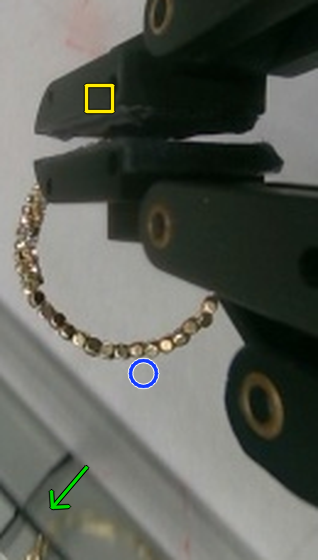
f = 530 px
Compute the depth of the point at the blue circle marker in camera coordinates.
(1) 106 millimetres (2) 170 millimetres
2
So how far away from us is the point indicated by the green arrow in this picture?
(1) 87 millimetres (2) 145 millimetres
2
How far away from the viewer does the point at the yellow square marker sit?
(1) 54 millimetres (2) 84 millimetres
2
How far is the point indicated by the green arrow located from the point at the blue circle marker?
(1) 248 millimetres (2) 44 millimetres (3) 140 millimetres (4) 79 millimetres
2
